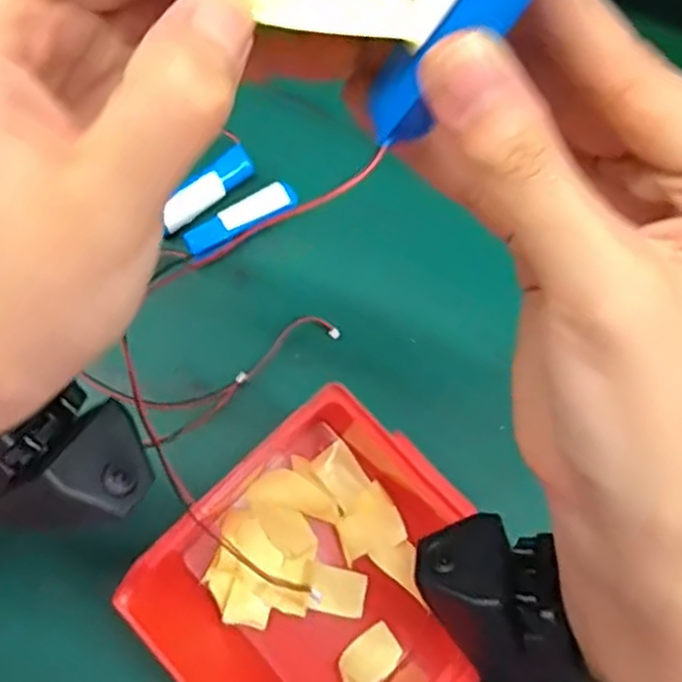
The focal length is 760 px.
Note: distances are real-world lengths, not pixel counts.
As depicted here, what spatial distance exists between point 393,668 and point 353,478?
0.282ft

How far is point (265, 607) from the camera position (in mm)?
372

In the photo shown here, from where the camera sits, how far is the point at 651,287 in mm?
149

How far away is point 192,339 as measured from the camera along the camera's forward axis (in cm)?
40.8

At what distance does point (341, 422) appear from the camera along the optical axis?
400 mm

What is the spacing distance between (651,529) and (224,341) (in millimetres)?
277

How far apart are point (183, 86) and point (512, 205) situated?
0.07 metres

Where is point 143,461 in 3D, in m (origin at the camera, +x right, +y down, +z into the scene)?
(-0.062, 0.036, 0.239)

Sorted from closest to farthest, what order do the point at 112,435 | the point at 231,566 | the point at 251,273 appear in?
the point at 112,435
the point at 231,566
the point at 251,273

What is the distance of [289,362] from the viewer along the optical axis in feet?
1.38

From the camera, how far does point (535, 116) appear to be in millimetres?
149

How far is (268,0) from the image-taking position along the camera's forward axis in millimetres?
144

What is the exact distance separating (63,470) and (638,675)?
167 mm

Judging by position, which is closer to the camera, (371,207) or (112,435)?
(112,435)

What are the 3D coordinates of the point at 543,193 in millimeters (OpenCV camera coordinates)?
(39, -30, 149)

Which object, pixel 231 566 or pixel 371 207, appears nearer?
pixel 231 566

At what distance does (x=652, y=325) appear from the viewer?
15.0 cm

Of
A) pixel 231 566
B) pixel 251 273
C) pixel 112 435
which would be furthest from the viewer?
pixel 251 273

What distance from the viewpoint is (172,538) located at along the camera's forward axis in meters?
0.33

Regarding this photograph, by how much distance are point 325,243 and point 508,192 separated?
0.967 ft

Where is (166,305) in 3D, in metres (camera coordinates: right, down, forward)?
(-0.095, -0.021, 0.403)

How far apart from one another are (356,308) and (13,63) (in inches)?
12.08
